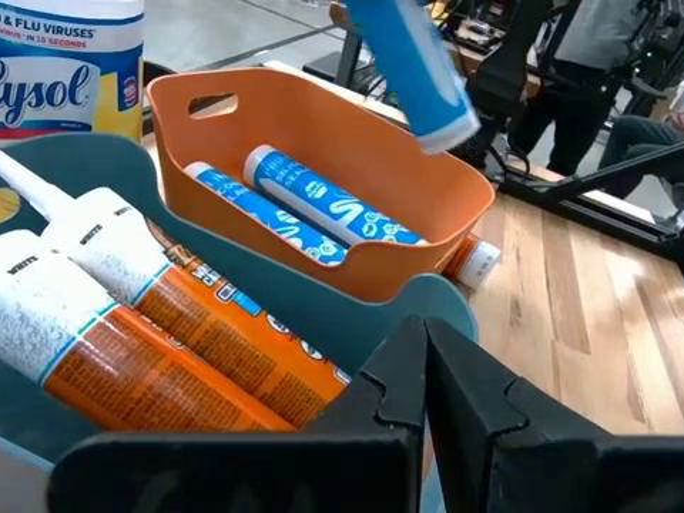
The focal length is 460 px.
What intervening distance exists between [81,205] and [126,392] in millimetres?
113

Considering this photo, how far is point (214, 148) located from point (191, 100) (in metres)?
0.053

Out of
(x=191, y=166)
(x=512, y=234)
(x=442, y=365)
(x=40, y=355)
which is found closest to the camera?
(x=442, y=365)

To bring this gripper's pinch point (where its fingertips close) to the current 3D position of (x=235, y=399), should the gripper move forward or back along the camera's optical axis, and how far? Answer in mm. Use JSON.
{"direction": "forward", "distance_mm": 114}

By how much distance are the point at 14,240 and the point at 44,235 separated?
0.038 metres

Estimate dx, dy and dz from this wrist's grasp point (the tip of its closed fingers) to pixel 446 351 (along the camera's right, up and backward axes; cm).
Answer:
(-0.2, 0.3, 2.5)

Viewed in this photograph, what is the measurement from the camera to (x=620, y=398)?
420mm

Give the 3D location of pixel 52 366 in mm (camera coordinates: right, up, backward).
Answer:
(-123, -47, -209)

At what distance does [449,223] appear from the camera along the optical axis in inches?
18.22

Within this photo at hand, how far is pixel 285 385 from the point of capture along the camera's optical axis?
0.245 metres

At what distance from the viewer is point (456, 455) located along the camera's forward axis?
0.074 m

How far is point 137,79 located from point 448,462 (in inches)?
14.79

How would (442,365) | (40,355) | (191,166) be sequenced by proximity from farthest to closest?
1. (191,166)
2. (40,355)
3. (442,365)

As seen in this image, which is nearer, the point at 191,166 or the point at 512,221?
the point at 191,166

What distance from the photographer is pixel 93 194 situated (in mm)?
271

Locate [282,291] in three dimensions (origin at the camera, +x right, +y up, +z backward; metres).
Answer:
(-0.039, -0.024, -0.321)

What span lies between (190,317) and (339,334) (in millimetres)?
108

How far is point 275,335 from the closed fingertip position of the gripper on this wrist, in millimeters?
163

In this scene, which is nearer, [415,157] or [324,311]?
[324,311]

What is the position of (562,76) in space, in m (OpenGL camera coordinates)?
(0.825, 0.677, -1.648)

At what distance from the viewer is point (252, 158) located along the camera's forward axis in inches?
19.73

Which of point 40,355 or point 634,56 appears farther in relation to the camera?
point 634,56

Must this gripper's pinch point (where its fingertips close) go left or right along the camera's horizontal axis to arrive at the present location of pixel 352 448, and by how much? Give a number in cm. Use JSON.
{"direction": "left", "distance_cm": 2.1}

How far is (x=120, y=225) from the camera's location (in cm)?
25.7

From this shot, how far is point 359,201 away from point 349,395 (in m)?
0.411

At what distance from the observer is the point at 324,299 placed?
0.314m

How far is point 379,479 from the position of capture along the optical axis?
34 mm
